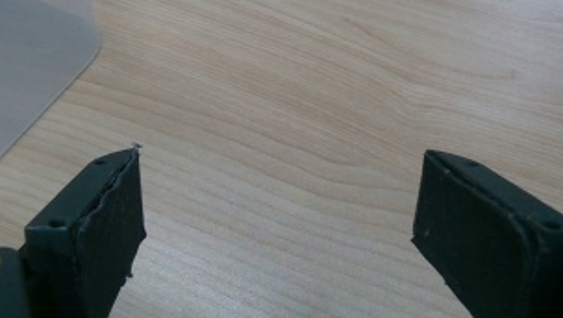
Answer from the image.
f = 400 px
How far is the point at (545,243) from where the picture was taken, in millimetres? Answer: 67
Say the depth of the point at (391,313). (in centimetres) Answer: 15.5
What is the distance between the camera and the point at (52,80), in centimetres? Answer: 18.3
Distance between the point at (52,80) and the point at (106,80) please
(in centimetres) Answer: 2.5
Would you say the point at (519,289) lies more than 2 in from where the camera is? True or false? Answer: True
